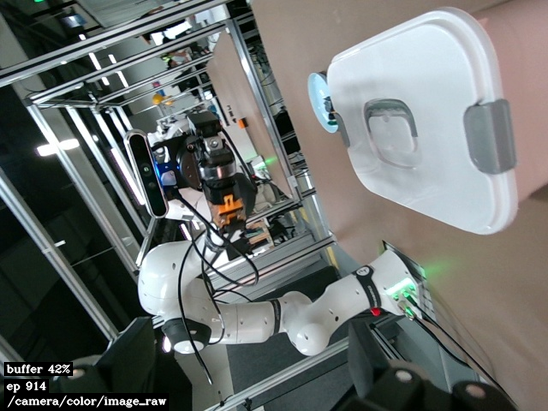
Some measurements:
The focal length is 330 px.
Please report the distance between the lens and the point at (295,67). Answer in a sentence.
The point at (295,67) is at a depth of 112.9 centimeters.
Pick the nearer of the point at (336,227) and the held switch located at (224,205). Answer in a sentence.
Of the point at (336,227) and the held switch located at (224,205), the lower depth value goes to the held switch located at (224,205).
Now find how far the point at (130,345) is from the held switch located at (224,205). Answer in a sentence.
The held switch located at (224,205) and the point at (130,345) are 36.6 centimeters apart.
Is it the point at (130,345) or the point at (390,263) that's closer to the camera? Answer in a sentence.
The nearer to the camera, of the point at (130,345) and the point at (390,263), is the point at (130,345).
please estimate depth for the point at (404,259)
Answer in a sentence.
Seen from the camera, the point at (404,259) lies at a depth of 96.5 centimeters.
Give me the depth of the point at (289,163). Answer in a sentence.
The distance between the lens and the point at (289,163) is 242.6 centimeters.
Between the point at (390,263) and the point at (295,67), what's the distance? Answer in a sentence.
The distance from the point at (390,263) to the point at (295,67) is 71.4 centimeters.
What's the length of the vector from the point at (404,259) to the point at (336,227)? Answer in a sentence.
Measured point to point, the point at (404,259) and the point at (336,227) are 58.0 centimeters apart.
